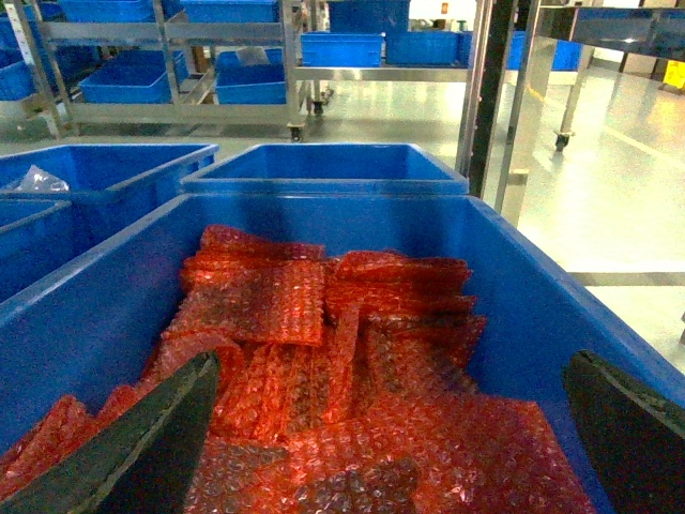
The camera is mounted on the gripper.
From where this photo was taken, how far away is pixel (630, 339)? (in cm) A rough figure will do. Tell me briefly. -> The distance from the camera to pixel (630, 339) is 22 centimeters.
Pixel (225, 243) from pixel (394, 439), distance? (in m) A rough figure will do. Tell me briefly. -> Straight-line distance, pixel (225, 243) to pixel (394, 439): 0.30 meters.
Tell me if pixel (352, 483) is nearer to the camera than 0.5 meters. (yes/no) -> Yes
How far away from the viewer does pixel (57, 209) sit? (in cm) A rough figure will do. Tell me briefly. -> In this image, the depth of pixel (57, 209) is roughly 47 centimeters.
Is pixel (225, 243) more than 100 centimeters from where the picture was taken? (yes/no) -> No
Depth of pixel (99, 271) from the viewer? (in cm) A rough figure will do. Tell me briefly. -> The depth of pixel (99, 271) is 31 centimeters.
